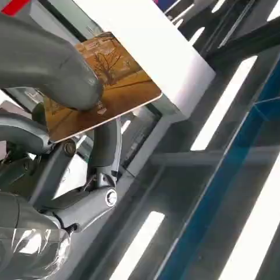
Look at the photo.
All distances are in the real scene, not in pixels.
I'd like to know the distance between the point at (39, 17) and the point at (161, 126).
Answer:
The distance is about 244cm.
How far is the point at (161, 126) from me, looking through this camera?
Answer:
375cm, roughly.
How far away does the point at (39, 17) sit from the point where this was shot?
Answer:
357cm, roughly.
